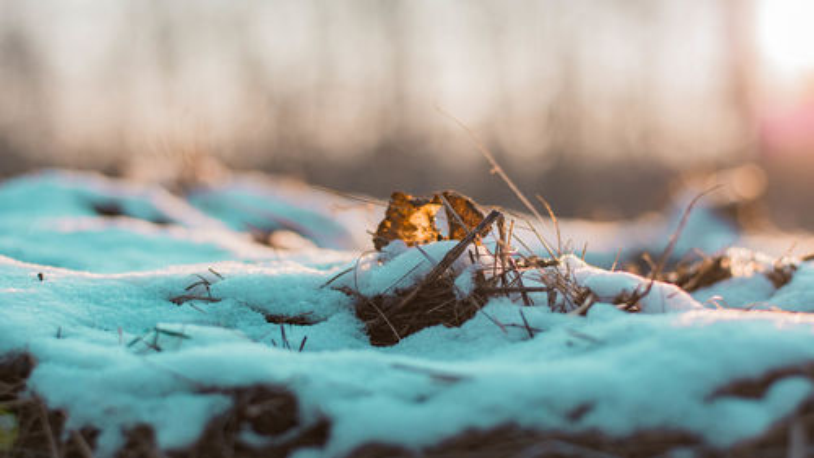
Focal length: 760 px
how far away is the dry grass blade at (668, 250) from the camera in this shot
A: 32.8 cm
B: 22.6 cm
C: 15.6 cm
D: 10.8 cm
A
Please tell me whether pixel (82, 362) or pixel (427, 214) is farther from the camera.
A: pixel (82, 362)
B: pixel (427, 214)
B
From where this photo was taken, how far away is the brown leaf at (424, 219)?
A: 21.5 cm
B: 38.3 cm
B
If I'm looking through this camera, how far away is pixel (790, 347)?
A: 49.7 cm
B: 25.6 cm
B
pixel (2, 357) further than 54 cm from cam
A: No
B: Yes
A
